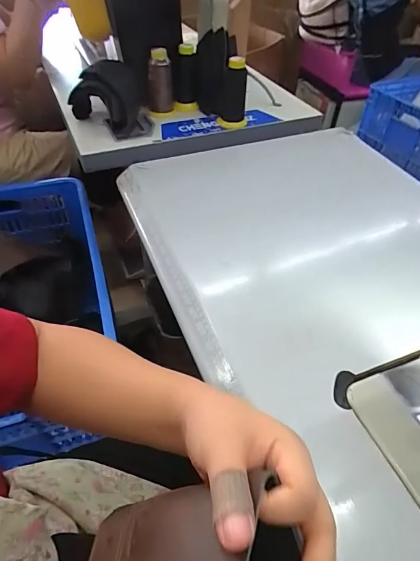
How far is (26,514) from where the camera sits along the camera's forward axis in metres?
0.235

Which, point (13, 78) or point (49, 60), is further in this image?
point (49, 60)

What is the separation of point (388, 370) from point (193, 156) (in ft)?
1.656

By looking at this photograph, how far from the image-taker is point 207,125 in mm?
733

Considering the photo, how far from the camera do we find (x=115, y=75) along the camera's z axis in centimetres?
71.0

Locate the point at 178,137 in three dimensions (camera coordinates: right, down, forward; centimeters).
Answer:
(-6.3, -28.3, 72.0)

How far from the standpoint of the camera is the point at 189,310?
1.527 ft

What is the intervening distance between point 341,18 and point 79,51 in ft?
3.690

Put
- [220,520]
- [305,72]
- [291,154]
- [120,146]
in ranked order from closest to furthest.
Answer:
[220,520] → [120,146] → [291,154] → [305,72]

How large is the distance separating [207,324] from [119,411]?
17.3 cm

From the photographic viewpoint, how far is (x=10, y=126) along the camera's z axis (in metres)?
0.981

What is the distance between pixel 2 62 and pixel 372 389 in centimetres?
99.8

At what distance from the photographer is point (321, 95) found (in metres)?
1.824

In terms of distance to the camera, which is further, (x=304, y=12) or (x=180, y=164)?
(x=304, y=12)

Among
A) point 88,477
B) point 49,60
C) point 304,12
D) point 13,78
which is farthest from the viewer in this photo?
point 304,12

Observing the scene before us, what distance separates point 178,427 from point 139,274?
106.4cm

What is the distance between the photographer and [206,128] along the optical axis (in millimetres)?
729

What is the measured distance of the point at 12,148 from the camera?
3.022ft

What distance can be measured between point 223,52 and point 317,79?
1.260m

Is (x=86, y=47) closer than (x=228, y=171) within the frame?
No

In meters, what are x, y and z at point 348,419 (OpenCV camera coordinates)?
(0.143, 0.143, 0.374)

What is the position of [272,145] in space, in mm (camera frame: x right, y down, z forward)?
(127, -276, 751)

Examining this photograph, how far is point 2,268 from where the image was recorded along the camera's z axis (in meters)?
0.738
